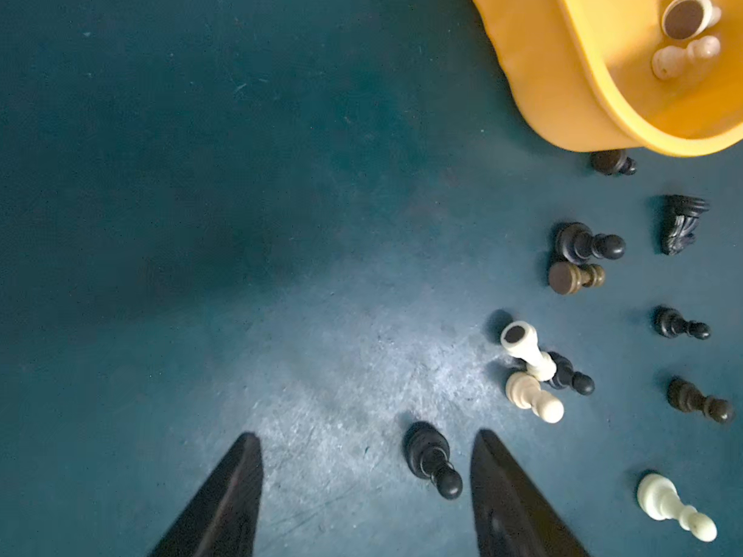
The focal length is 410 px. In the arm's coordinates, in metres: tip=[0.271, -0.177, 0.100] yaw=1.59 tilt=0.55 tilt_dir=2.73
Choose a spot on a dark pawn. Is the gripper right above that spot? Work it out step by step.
Dark pawn: at (424, 446)
Where the gripper would land: (315, 358)
Error right in the picture: about 0.048 m
Error up in the picture: about -0.038 m
Picture right, in the arm's axes = (cos(yaw), sin(yaw)) = (cos(1.59), sin(1.59)) = (-0.019, 1.000)
Picture up, in the arm's axes = (-sin(yaw), cos(yaw)) = (-1.000, -0.019)
Move = error right * picture right + error up * picture up = 0.048 * (-0.019, 1.000) + (-0.038) * (-1.000, -0.019) = (0.037, 0.049) m
Goal = tip + move = (0.271, -0.177) + (0.037, 0.049) = (0.308, -0.128) m
Distance to move = sqrt(0.037^2 + 0.049^2) = 0.061 m
Lined up (within 0.02 m)? 0.061 >= 0.02, so no
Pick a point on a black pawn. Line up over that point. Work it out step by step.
Black pawn: at (671, 324)
Where the gripper would land: (315, 358)
Error right in the picture: about 0.191 m
Error up in the picture: about 0.006 m
Picture right, in the arm's axes = (cos(yaw), sin(yaw)) = (cos(1.59), sin(1.59)) = (-0.019, 1.000)
Picture up, in the arm's axes = (-sin(yaw), cos(yaw)) = (-1.000, -0.019)
Move = error right * picture right + error up * picture up = 0.191 * (-0.019, 1.000) + 0.006 * (-1.000, -0.019) = (-0.010, 0.191) m
Goal = tip + move = (0.271, -0.177) + (-0.010, 0.191) = (0.261, 0.014) m
Distance to move = sqrt((-0.010)^2 + 0.191^2) = 0.191 m
Lined up before the move (within 0.02 m)? 0.191 >= 0.02, so no
